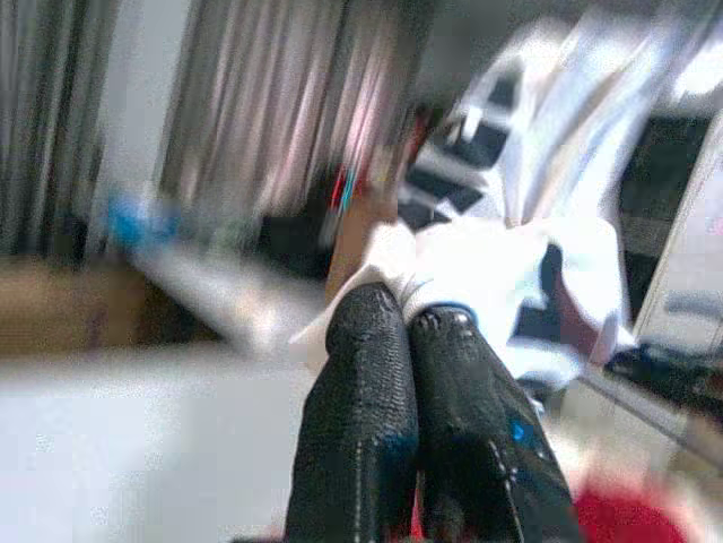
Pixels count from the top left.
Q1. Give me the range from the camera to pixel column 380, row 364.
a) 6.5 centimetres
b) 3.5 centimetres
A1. a

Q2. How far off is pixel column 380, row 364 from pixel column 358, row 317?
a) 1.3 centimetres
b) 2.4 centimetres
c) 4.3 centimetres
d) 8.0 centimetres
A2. a

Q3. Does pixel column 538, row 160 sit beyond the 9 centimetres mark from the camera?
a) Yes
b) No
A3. a

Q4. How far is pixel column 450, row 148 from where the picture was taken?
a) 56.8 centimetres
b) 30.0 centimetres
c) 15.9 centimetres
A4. c

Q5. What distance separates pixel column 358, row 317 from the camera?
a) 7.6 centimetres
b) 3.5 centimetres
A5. a

